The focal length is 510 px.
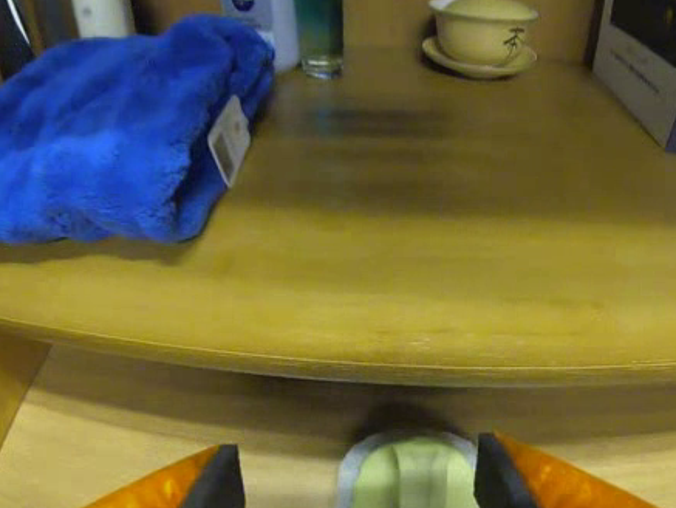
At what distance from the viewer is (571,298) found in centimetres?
18.0

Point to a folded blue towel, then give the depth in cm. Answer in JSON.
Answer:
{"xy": [96, 132], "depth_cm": 19.2}

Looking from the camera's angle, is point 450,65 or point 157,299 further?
point 450,65

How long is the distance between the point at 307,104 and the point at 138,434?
26.5 centimetres

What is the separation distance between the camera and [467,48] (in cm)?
33.4

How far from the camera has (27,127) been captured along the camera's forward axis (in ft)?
0.704

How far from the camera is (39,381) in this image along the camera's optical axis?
29.3 centimetres

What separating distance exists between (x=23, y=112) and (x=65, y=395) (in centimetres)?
20.2

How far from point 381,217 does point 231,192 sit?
0.078m

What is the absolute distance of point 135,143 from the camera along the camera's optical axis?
18.4 centimetres

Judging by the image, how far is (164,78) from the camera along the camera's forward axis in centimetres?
22.5

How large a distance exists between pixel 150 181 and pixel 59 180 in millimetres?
41

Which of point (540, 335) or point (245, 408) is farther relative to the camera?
point (245, 408)

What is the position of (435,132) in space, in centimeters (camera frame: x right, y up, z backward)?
(5.8, 8.3, -29.1)

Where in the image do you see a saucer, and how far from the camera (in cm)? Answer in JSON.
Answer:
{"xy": [480, 70], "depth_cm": 34.3}

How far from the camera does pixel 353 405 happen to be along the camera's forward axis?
282 millimetres

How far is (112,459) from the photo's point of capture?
9.96 inches

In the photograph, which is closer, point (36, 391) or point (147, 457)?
point (147, 457)

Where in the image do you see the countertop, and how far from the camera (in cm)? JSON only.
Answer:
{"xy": [437, 281], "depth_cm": 19.3}

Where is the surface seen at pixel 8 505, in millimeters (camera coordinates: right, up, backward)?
(-202, -173, -220)
